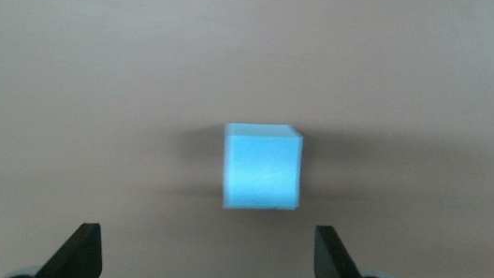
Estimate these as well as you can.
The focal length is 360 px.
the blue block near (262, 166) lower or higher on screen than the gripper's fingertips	Higher.
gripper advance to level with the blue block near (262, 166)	121 millimeters.
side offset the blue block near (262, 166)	34 millimeters to the right.
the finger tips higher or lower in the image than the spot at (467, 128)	Lower.
